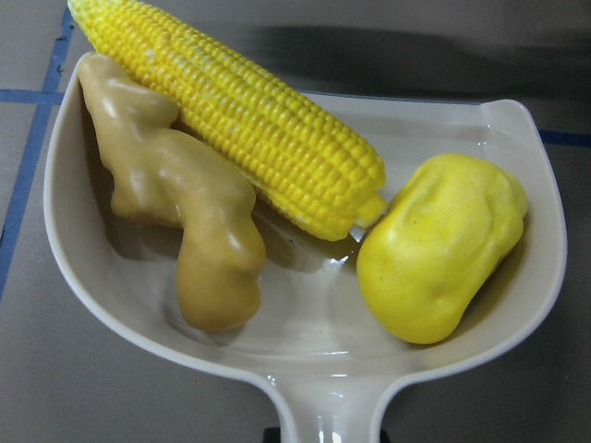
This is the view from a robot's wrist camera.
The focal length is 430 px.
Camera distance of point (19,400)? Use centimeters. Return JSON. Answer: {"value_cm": 21.8}
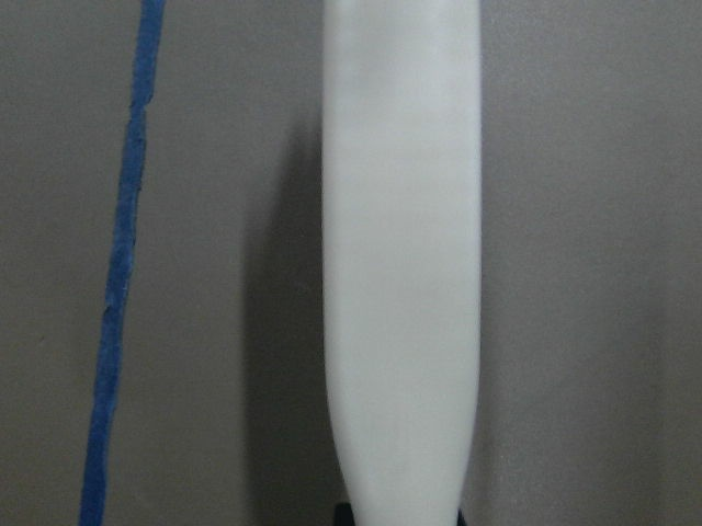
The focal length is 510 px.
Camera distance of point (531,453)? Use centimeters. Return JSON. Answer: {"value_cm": 21.5}
